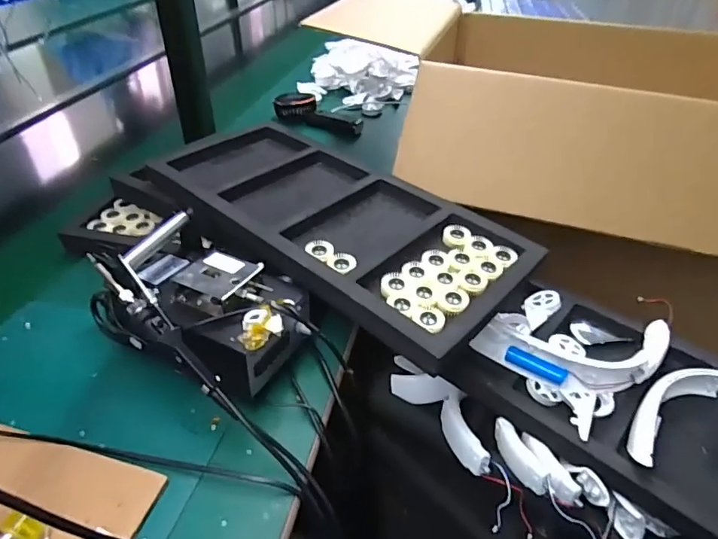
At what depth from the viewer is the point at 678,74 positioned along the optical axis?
89.7 cm

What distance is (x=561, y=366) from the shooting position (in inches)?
21.32

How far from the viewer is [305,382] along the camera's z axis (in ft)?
1.652

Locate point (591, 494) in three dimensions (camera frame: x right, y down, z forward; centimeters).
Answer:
(23.7, 22.9, 49.7)

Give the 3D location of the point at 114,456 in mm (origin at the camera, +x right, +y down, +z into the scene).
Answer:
(-215, 165, 429)

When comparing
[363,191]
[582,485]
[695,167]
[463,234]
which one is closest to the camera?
[582,485]

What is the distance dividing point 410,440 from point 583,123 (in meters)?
0.566

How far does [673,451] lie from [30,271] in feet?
2.624

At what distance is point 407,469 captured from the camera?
2.198ft

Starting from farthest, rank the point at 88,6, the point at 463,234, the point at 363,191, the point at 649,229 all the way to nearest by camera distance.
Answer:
1. the point at 88,6
2. the point at 649,229
3. the point at 363,191
4. the point at 463,234

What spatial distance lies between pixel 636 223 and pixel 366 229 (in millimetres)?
507

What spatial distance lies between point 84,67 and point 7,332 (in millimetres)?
2034

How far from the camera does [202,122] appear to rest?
84.1 centimetres

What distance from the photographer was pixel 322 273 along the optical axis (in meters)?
0.504

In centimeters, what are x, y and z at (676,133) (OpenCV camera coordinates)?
(47.3, -20.3, 72.7)

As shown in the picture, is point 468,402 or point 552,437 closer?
point 552,437

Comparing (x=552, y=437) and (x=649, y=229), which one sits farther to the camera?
(x=649, y=229)

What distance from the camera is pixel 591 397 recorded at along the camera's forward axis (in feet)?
1.784

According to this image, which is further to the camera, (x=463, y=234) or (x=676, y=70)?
(x=676, y=70)

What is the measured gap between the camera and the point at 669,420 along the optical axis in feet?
1.758

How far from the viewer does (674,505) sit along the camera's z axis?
1.475 feet

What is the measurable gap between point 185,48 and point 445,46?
49.2 cm

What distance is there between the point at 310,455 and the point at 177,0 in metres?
0.667
